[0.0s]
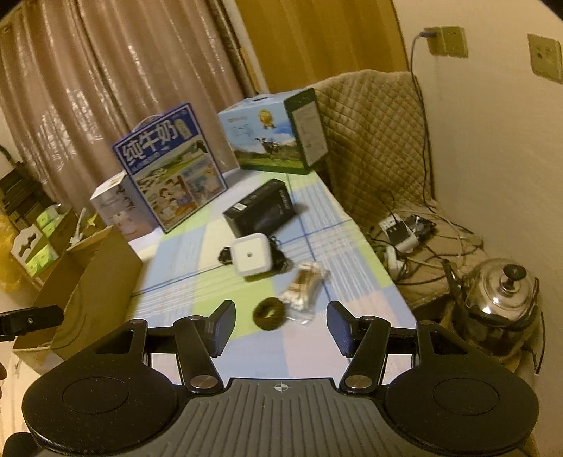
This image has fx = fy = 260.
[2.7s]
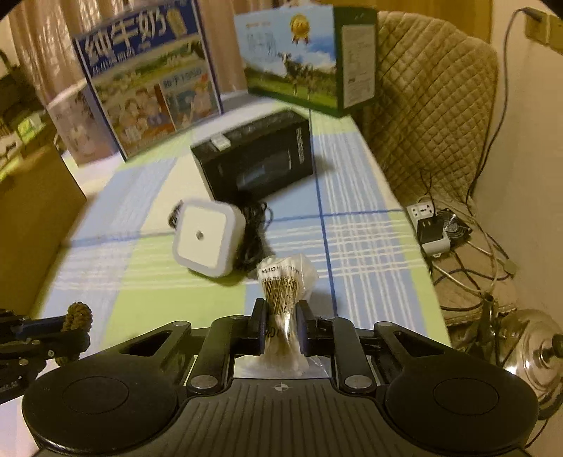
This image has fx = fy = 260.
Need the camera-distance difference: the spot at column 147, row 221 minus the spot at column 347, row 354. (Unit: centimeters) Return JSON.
{"answer_cm": 24.2}

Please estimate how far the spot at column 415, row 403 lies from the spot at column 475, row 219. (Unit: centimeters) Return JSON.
{"answer_cm": 79.5}

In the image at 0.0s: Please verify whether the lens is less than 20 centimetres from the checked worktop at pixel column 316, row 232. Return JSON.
{"answer": false}

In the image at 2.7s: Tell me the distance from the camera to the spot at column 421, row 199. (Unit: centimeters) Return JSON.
{"answer_cm": 67.9}

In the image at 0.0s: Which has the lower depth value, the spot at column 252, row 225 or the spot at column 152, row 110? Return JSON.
{"answer": "spot at column 252, row 225"}

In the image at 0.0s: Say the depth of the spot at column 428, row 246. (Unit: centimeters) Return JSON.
{"answer_cm": 75.3}

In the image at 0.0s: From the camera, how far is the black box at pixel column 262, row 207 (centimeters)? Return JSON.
{"answer_cm": 48.3}

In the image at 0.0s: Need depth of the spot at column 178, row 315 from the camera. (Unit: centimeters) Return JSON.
{"answer_cm": 42.7}

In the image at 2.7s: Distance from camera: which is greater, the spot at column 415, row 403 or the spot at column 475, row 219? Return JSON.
{"answer": "spot at column 475, row 219"}

